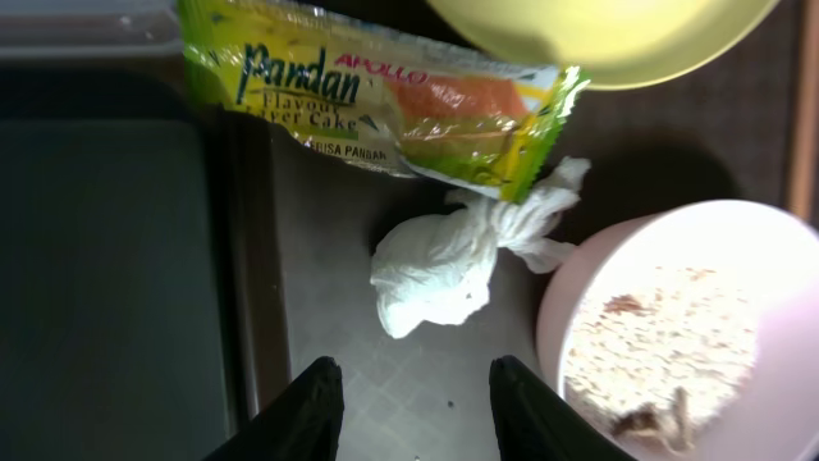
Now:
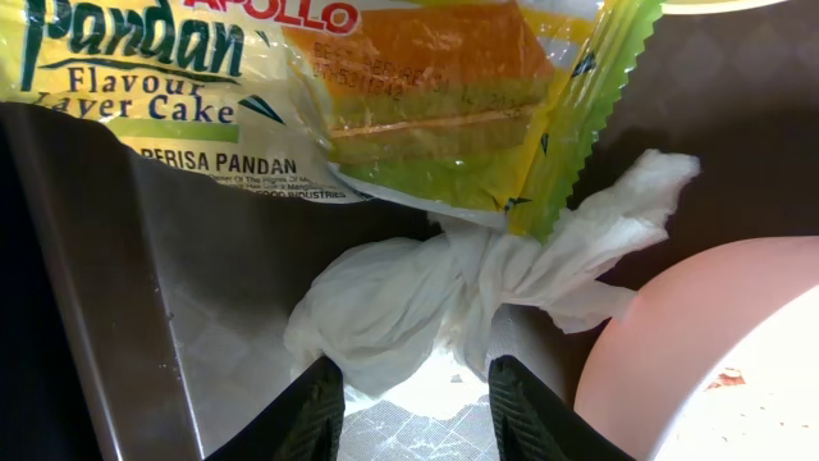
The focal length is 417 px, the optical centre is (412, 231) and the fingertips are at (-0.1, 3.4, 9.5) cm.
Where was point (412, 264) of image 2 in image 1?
[451, 219]
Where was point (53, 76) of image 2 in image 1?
[254, 97]
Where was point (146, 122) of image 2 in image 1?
[308, 126]
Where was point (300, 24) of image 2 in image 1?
[394, 78]
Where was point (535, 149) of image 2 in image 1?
[515, 154]
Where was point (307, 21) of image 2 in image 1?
[399, 77]
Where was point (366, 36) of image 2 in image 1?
[428, 87]
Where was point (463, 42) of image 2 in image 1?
[481, 95]
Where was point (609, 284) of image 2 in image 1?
[557, 241]
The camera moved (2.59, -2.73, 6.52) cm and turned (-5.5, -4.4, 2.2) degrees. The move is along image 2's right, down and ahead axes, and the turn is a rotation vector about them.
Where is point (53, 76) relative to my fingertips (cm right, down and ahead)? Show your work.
Match in image 1: (254, 97)
Lens distortion: small
With the camera's turn undone = (254, 97) rotated by (5.5, 4.4, -2.2) degrees = (279, 61)
Parallax in x = 279 - 53 = 226 px
Pixels from centre = 279 - 412 = -133 px
Depth = (focal length * move right - pixels from centre * move ahead) / parallax = (417 * 2.59 - (-133) * 6.52) / 226 = (1080.03 - (-867.16)) / 226 = 1947.19 / 226 = 8.6 cm
Right of the camera = (x - centre x) * depth / focal length = (53 - 412) * 8.6 / 417 = -7.4 cm
Down from the camera = (y - centre y) * depth / focal length = (76 - 231) * 8.6 / 417 = -3.2 cm
From the fingertips = (right, down, depth) - fingertips = (-7.4, -3.2, 8.6) - (-0.1, 3.4, 9.5) = (-7.3, -6.6, -0.9) cm
If I closed now, would that point be between the fingertips? no
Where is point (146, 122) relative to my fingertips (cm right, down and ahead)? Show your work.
Match in image 1: (308, 126)
Lens distortion: small
With the camera's turn undone = (308, 126) rotated by (5.5, 4.4, -2.2) degrees = (334, 88)
Parallax in x = 334 - 146 = 188 px
Pixels from centre = 334 - 412 = -78 px
Depth = (focal length * move right - pixels from centre * move ahead) / parallax = (417 * 2.59 - (-78) * 6.52) / 188 = (1080.03 - (-508.56)) / 188 = 1588.59 / 188 = 8.4 cm
Right of the camera = (x - centre x) * depth / focal length = (146 - 412) * 8.4 / 417 = -5.4 cm
Down from the camera = (y - centre y) * depth / focal length = (122 - 231) * 8.4 / 417 = -2.2 cm
From the fingertips = (right, down, depth) - fingertips = (-5.4, -2.2, 8.4) - (-0.1, 3.4, 9.5) = (-5.3, -5.6, -1.1) cm
If I closed now, would that point be between the fingertips? no
